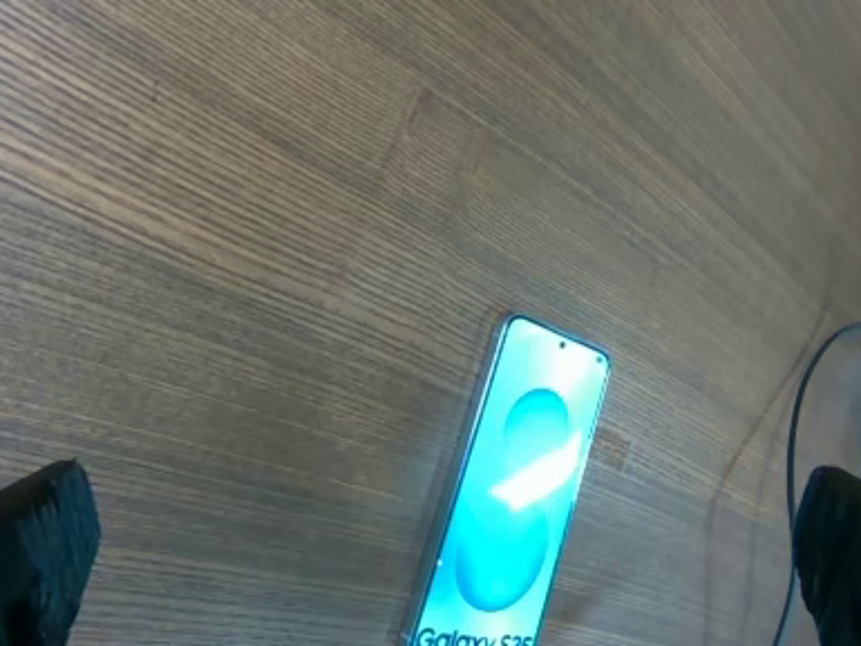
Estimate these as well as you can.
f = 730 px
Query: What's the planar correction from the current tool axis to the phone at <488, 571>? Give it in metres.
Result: It's 0.014m to the right and 0.180m down in the gripper's frame.
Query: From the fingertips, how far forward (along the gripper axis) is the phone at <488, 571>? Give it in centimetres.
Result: Around 13.8cm forward.
